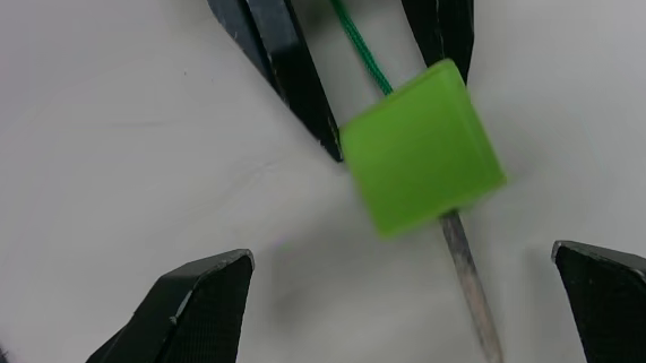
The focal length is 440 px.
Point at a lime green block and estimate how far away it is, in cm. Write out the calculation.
Location: (421, 160)
Opposite edges: (354, 177), (480, 121)
Span in pixels = √((480 - 354)² + (177 - 121)²) = 138 px
True span ≈ 3.3 cm
Depth = focal length · true span / span in pixels = 440 · 3.3 / 138 = 10.5 cm
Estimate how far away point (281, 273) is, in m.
0.12
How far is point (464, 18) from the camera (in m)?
0.10
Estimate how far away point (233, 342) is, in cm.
8.8
